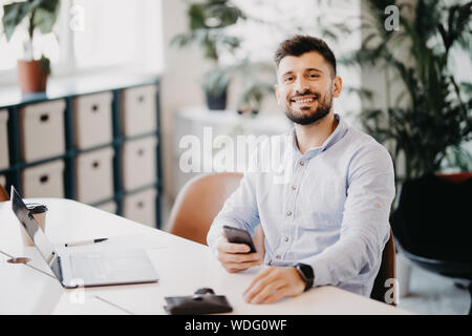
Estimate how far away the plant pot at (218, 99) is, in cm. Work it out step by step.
Opposite edges: (224, 88), (224, 110)
Actual size ≈ 13.7 cm
Size in the image = 110 - 88 = 22 px
Focal length ≈ 660 px
Depth = focal length × actual size / size in the image = 660 × 13.7 / 22 = 411.0 cm
